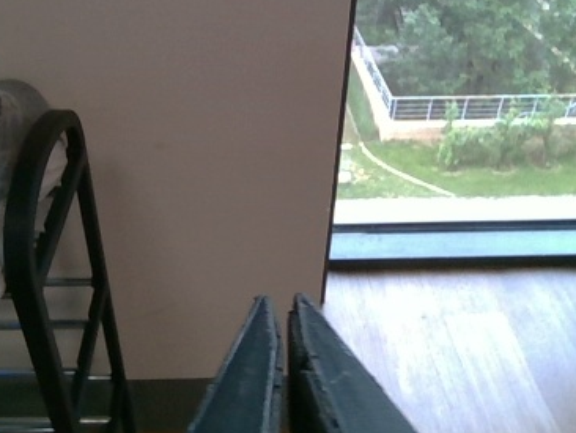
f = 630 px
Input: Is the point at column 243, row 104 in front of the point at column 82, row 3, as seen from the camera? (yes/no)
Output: no
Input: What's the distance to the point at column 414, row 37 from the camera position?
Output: 1001 mm
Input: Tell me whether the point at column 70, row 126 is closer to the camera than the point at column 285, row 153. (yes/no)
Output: yes
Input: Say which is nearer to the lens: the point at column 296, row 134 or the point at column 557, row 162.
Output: the point at column 296, row 134
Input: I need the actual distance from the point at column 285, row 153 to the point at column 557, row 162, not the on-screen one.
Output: 764 mm
